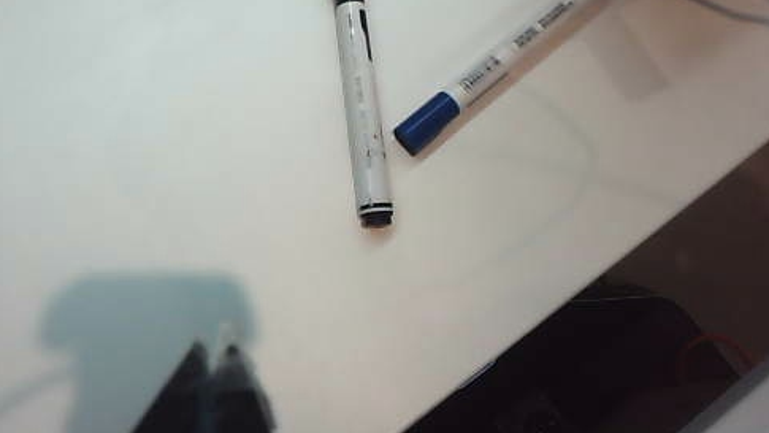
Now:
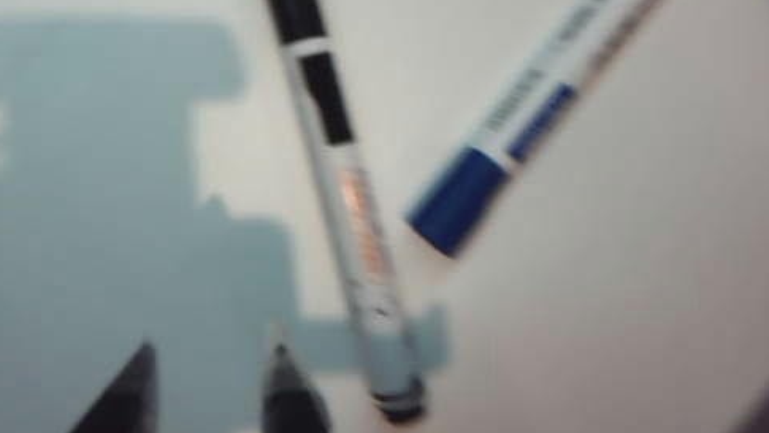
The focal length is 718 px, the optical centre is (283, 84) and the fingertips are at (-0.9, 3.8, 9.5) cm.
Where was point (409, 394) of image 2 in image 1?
[384, 204]
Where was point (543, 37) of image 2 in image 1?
[502, 41]
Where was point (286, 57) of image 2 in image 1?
[337, 12]
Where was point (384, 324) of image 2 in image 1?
[373, 161]
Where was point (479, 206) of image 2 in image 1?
[440, 128]
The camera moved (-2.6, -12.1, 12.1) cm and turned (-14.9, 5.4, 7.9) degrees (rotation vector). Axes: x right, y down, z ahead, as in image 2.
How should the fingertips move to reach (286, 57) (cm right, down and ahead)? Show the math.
Same point in image 1: (337, 12)
Lens distortion: small
Without the rotation = (337, 12) rotated by (14.9, -5.4, -7.9) degrees = (246, -188)
Shift in y = -188 - 57 = -245 px
Pixels from centre = -188 - 84 = -272 px
Depth = (focal length * move down - pixels from centre * move ahead) / shift = (718 * (-12.1) - (-272) * 12.1) / (-245) = (-8687.8 - (-3291.2)) / (-245) = -5396.6 / (-245) = 22.0 cm
Right of the camera = (x - centre x) * depth / focal length = (286 - 283) * 22.0 / 718 = 0.1 cm
Down from the camera = (y - centre y) * depth / focal length = (57 - 84) * 22.0 / 718 = -0.8 cm
Offset = (right, down, depth) - fingertips = (0.1, -0.8, 22.0) - (-0.9, 3.8, 9.5) = (1.0, -4.6, 12.5) cm
Would the fingertips close on that exact spot? no
